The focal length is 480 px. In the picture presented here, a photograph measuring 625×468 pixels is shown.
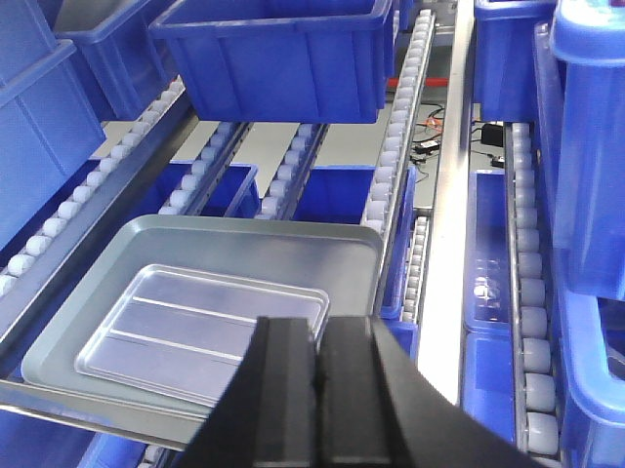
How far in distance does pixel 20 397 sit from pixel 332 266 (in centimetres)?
32.6

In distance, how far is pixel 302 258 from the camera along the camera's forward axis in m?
0.55

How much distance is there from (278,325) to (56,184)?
0.71 meters

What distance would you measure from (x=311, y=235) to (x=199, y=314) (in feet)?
0.52

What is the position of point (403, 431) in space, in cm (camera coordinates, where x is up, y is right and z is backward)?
(-3.2, 1.4, -7.2)

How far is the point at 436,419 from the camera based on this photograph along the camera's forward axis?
76 millimetres

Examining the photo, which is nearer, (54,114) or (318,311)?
(318,311)

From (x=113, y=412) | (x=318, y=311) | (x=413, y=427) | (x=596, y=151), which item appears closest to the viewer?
(x=413, y=427)

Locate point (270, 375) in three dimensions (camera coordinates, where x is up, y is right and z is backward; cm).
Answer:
(-3.0, -0.8, -9.1)

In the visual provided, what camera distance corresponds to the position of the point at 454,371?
0.39 metres

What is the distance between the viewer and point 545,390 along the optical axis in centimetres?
42.1

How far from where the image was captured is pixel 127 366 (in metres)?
0.48

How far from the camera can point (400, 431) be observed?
7.3cm

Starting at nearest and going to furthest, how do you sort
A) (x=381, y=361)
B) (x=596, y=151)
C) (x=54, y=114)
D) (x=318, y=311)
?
(x=381, y=361)
(x=596, y=151)
(x=318, y=311)
(x=54, y=114)

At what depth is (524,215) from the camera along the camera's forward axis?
56.8 centimetres

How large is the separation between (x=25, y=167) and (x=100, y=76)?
8.28 inches

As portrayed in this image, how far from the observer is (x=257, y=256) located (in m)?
0.57

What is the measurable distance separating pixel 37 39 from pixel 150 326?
17.11 inches

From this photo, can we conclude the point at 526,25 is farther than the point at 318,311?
Yes

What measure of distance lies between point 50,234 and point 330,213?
81.7cm

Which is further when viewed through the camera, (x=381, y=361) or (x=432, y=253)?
(x=432, y=253)

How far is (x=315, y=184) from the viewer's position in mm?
1290

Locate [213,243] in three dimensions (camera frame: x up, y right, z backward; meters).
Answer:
(-0.031, -0.121, -0.597)
